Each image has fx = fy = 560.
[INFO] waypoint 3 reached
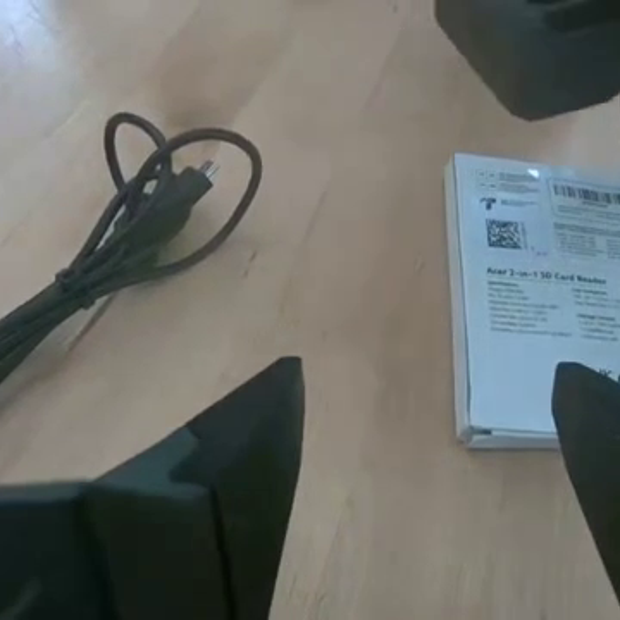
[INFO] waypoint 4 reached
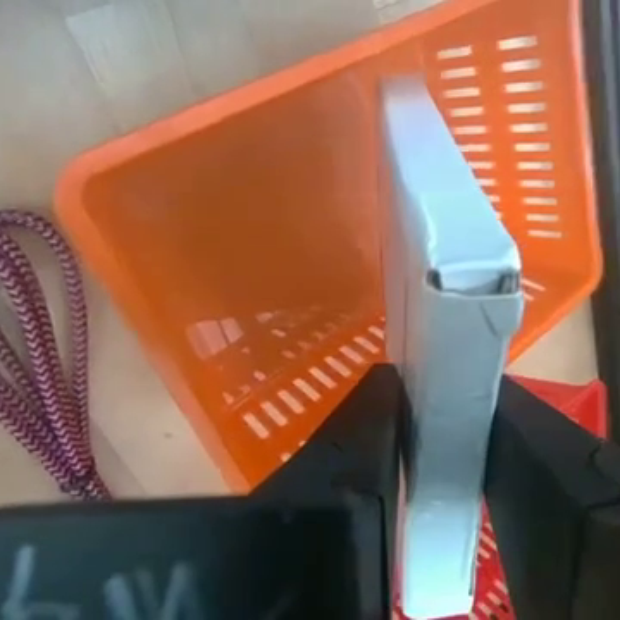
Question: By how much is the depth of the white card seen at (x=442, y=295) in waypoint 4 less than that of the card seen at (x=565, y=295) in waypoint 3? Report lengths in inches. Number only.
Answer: 5.2

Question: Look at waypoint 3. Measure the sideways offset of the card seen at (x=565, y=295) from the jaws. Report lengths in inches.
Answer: right 2.1

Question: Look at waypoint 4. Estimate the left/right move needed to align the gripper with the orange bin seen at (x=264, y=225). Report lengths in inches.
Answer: left 2.0

